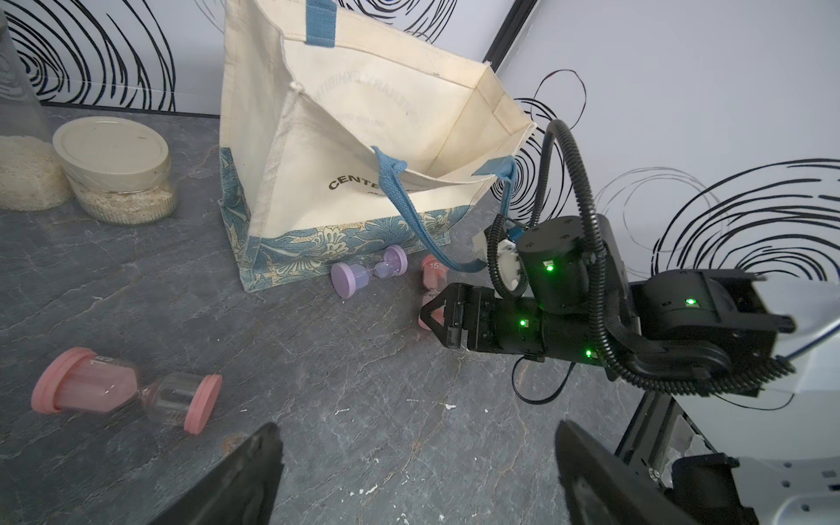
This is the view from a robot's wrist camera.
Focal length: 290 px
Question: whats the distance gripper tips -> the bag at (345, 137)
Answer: 20.9 centimetres

